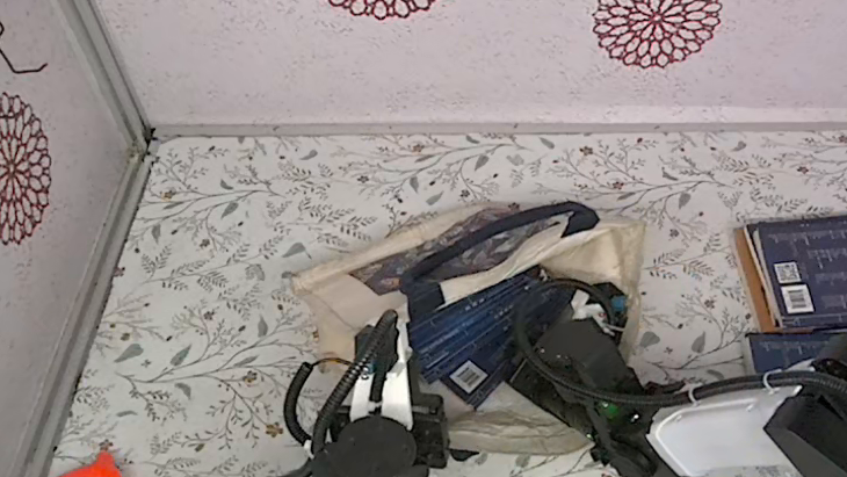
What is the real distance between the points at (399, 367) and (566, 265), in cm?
33.1
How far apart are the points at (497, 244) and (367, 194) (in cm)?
27.9
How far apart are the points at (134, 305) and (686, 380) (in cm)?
66.8
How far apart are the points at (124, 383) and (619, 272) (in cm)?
57.6
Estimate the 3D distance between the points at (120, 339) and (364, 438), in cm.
53.3
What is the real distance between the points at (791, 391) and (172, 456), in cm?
66.9
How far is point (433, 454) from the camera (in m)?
0.74
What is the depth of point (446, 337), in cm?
95.4
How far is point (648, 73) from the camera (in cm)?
122.5
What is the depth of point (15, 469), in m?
0.97
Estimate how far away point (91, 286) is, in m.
1.12
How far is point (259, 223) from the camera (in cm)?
113.4
